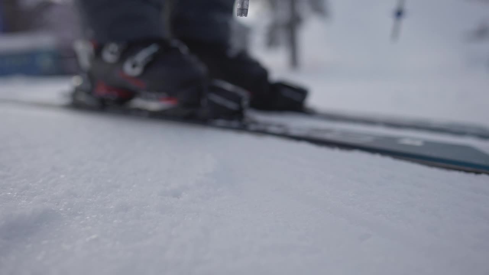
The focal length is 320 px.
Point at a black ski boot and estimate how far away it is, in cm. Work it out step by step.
Location: (151, 81)
Edges: (80, 66), (243, 98)
Size in pixels = √((243 − 80)² + (98 − 66)²) = 166 px
True size ≈ 31.0 cm
Distance = focal length × true size ÷ size in pixels = 320 × 31.0 ÷ 166 = 59.8 cm
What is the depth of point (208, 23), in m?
0.738
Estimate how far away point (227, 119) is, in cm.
60.9
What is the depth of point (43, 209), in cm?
30.4
